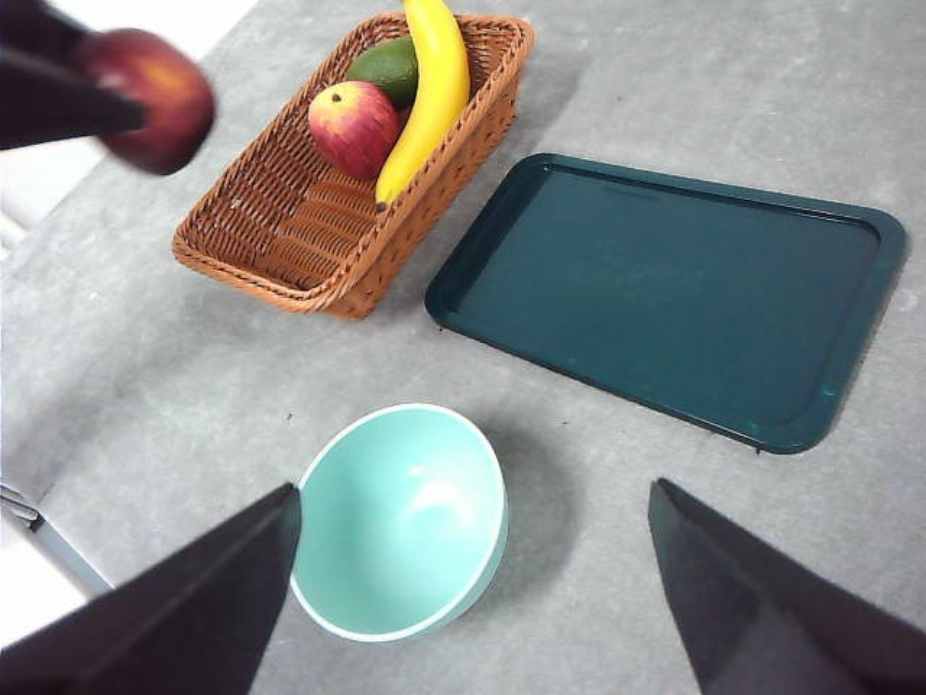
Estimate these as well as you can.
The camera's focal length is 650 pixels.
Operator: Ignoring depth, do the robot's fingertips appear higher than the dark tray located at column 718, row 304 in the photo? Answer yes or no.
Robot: No.
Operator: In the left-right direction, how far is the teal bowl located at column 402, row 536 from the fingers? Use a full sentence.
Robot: The arm's lateral step to align the jaws with the teal bowl located at column 402, row 536 is 4.2 cm left.
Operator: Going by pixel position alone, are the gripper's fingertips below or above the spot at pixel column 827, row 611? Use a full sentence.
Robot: The gripper's fingertips appear above the spot at pixel column 827, row 611 in the picture.
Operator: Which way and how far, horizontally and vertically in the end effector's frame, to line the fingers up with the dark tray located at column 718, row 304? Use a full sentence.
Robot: In the gripper frame, pointing the fingers straight at the dark tray located at column 718, row 304 calls for a shift of 14.3 cm right and 4.5 cm down.
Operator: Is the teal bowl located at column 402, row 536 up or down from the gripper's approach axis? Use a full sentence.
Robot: To aim directly at the teal bowl located at column 402, row 536, the end effector must shift, in its own frame, down.
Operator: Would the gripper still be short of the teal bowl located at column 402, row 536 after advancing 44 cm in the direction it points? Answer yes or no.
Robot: no
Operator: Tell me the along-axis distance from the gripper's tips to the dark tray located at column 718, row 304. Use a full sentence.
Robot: Moving straight along its axis, the tool tip reaches the level of the dark tray located at column 718, row 304 after 26.4 cm.
